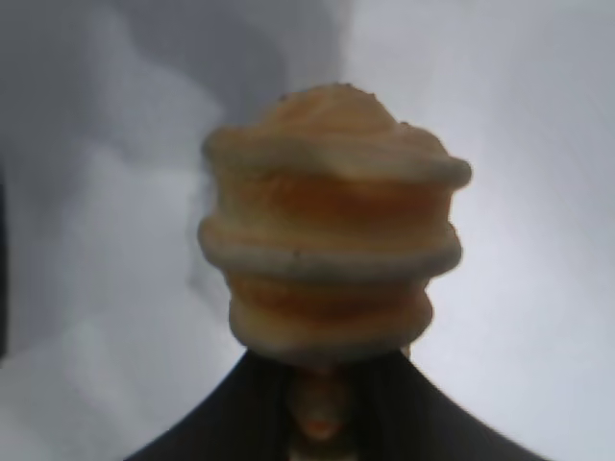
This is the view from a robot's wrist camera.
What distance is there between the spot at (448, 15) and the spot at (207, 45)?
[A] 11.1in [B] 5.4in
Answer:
B
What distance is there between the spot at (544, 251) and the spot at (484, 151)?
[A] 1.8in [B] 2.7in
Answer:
B
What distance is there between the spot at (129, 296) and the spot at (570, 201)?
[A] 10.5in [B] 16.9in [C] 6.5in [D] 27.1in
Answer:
A
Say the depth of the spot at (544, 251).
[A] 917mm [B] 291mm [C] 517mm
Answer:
B
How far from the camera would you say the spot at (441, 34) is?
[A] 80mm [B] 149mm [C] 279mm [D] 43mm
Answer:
C
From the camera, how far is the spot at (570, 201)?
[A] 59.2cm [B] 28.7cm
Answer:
B
